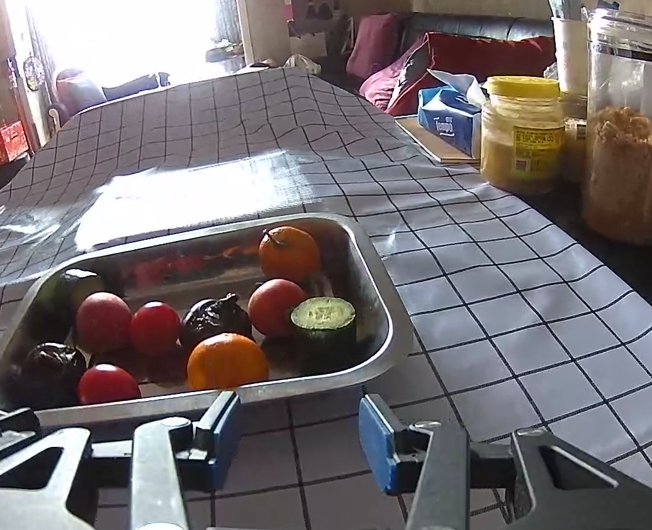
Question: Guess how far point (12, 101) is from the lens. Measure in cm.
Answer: 337.9 centimeters, roughly.

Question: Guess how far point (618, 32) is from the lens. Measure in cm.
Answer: 26.6 centimeters, roughly.

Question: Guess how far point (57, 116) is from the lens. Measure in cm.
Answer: 384.7 centimeters, roughly.

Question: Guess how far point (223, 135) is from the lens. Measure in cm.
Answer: 67.0 centimeters, roughly.

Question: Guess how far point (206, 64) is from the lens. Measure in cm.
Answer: 406.6 centimeters, roughly.

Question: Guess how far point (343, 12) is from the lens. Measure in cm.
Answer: 390.0 centimeters, roughly.

